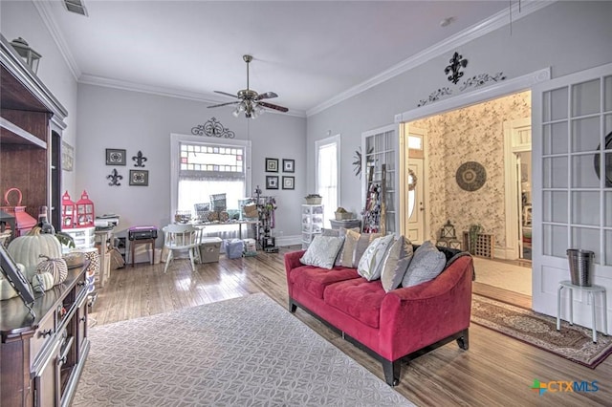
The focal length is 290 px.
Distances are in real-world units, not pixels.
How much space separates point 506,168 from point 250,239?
5.43 meters

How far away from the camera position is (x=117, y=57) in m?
4.38

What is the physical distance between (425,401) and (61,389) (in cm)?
223

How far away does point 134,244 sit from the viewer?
522 cm

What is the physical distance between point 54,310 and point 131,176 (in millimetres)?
4692

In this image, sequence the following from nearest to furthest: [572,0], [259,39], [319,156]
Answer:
1. [572,0]
2. [259,39]
3. [319,156]

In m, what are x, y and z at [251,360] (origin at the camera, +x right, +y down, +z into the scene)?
(-0.43, 1.24, 2.27)

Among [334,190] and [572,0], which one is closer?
[572,0]

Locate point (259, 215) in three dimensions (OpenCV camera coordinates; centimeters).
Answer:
(-107, 28, 662)

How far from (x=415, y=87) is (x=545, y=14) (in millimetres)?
1645

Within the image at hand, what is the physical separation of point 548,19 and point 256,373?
439 cm

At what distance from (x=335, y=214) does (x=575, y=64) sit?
3916 millimetres

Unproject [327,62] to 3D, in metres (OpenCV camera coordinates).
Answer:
(0.34, -2.24, 4.56)

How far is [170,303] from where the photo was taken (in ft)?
11.4

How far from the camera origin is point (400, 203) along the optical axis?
4.70 meters

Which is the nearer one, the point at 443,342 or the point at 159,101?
the point at 443,342

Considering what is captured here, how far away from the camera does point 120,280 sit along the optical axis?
4379 mm

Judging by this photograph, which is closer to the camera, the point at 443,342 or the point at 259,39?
the point at 443,342

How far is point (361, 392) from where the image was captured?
1.89 m

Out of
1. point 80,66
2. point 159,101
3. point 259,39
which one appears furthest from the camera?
point 159,101

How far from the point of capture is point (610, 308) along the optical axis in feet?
8.56

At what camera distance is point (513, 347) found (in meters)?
2.44

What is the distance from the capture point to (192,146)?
6.05m
